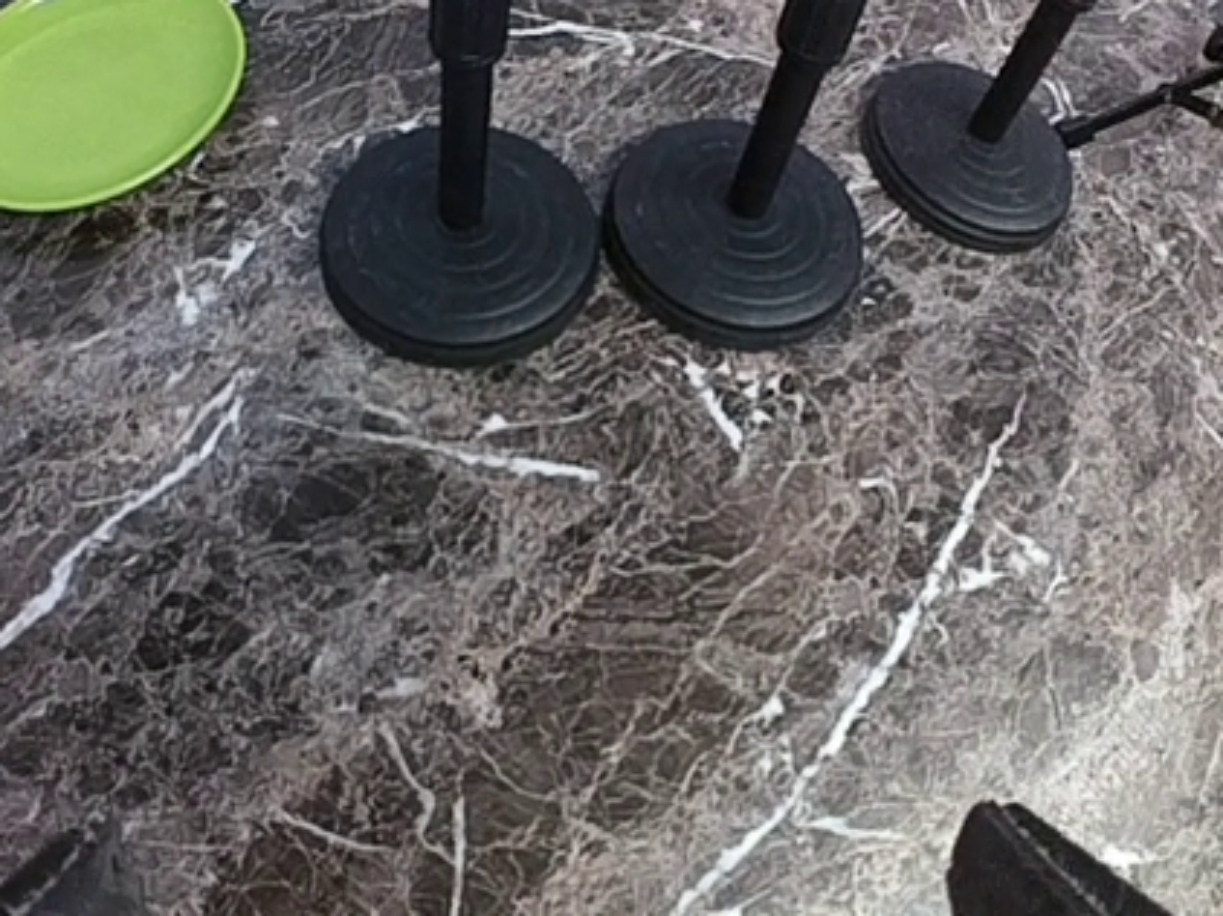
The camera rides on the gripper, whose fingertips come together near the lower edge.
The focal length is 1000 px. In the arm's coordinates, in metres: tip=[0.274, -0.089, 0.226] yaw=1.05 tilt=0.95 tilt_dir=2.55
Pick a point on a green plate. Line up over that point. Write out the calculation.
Green plate: pixel (99, 79)
Spot straight below the gripper: (481, 887)
Offset right in the image: about -0.180 m
Offset up in the image: about 0.321 m
Image right, in the arm's axes = (cos(yaw), sin(yaw)) = (cos(1.05), sin(1.05)) = (0.498, 0.867)
Image up, in the arm's axes = (-sin(yaw), cos(yaw)) = (-0.867, 0.498)
Move = offset right * image right + offset up * image up = -0.180 * (0.498, 0.867) + 0.321 * (-0.867, 0.498) = (-0.368, 0.004) m
Goal = tip + move = (0.274, -0.089) + (-0.368, 0.004) = (-0.094, -0.085) m
Length of the move = sqrt((-0.368)^2 + 0.004^2) = 0.368 m
Already lined up (within 0.02 m)? 0.368 >= 0.02, so no
